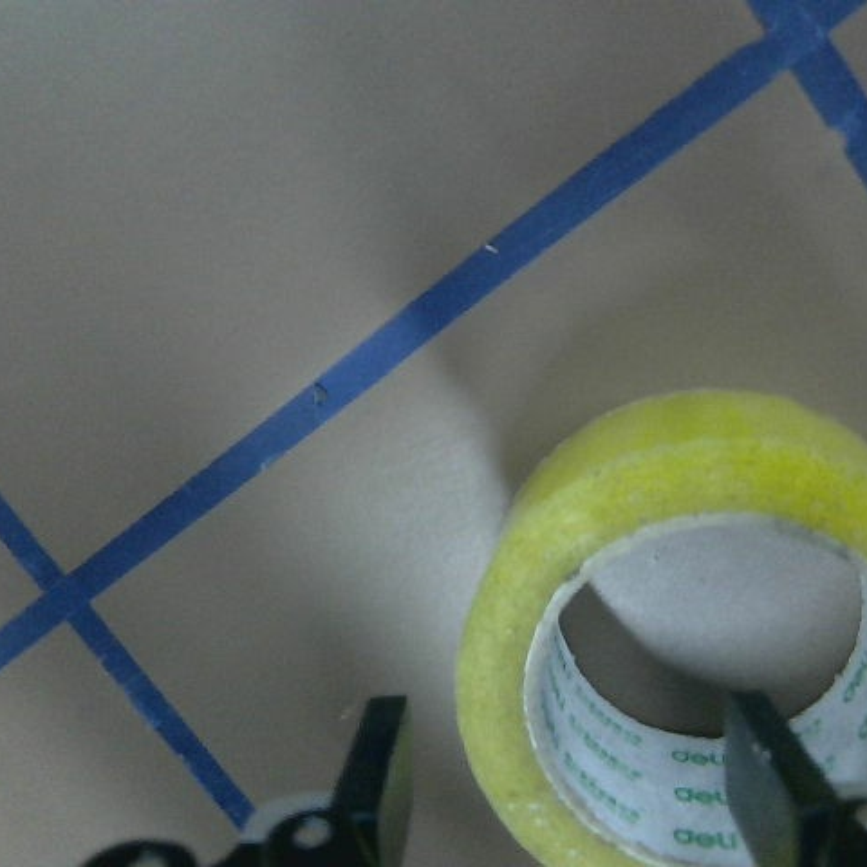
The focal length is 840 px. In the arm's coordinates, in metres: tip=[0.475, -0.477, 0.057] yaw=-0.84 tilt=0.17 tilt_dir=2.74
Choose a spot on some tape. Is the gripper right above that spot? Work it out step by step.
Tape: pixel (703, 474)
Where the gripper would land: (586, 619)
Gap right in the picture ≈ 0.026 m
Gap up in the picture ≈ 0.051 m
Picture right, in the arm's axes = (cos(yaw), sin(yaw)) = (cos(-0.84), sin(-0.84)) = (0.667, -0.745)
Picture up, in the arm's axes = (-sin(yaw), cos(yaw)) = (0.745, 0.667)
Move = gap right × picture right + gap up × picture up = 0.026 × (0.667, -0.745) + 0.051 × (0.745, 0.667) = (0.055, 0.015) m
Target = tip + move = (0.475, -0.477) + (0.055, 0.015) = (0.530, -0.462) m
Length of the move = √(0.055² + 0.015²) = 0.057 m
Lined up (within 0.02 m)? 0.057 ≥ 0.02, so no
